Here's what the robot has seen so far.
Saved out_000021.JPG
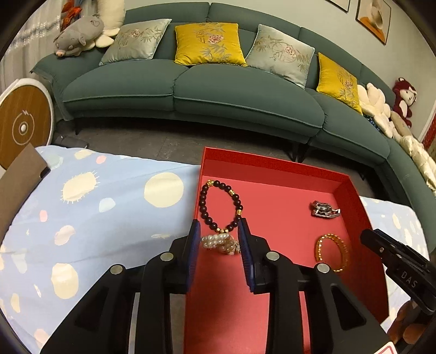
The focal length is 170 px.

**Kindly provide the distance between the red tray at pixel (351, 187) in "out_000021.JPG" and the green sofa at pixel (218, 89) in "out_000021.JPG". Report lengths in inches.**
That's roughly 23in.

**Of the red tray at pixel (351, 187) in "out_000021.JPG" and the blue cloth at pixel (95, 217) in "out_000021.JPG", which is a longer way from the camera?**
It's the red tray.

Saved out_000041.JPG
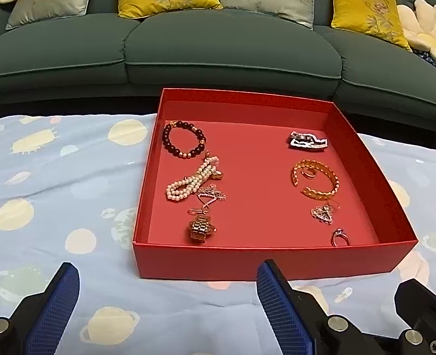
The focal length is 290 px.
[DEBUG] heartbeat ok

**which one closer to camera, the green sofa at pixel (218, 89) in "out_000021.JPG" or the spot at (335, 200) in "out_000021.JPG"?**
The spot at (335, 200) in "out_000021.JPG" is closest.

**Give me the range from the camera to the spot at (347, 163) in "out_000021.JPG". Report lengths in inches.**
The camera is 42in from the spot at (347, 163) in "out_000021.JPG".

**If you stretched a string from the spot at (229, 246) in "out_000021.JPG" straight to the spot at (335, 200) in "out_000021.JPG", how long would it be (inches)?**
It comes to 8in.

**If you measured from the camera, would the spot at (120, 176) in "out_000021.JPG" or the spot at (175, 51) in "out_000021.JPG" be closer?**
The spot at (120, 176) in "out_000021.JPG", by the look of it.

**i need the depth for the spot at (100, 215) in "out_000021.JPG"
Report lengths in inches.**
Estimated at 6in.

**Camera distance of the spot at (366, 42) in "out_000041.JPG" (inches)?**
I'd estimate 38in.

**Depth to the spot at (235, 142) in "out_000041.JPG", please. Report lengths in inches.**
Estimated at 14in.

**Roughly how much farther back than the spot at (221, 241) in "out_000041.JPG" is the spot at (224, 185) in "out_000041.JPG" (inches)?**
Just about 2in.

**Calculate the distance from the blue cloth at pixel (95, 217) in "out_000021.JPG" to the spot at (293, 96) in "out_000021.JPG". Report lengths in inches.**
It's about 33in.

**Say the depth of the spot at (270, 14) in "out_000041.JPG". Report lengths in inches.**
The depth is 42in.

